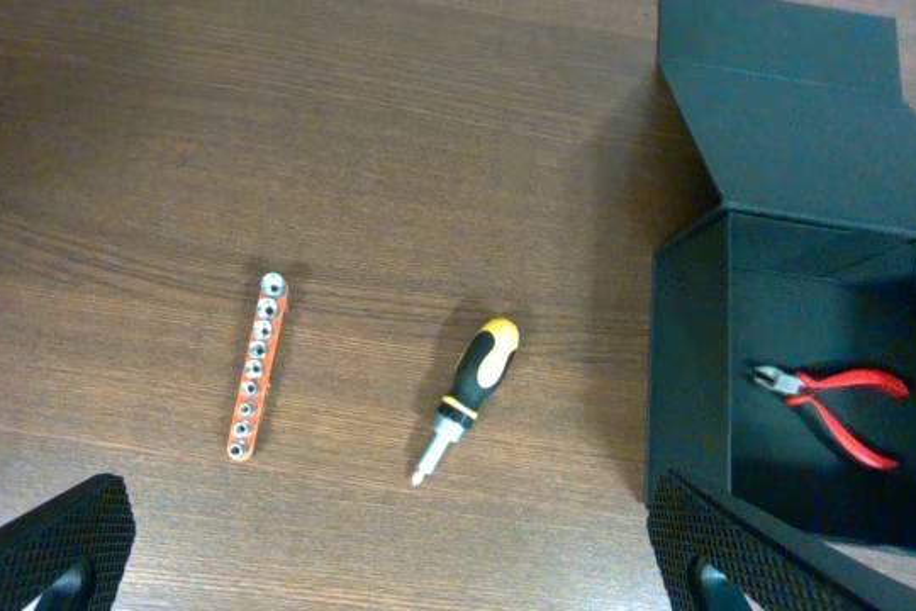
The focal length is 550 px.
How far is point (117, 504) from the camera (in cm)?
9.2
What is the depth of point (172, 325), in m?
0.37
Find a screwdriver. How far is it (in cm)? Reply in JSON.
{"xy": [465, 399], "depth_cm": 34.6}
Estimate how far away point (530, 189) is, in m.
0.41
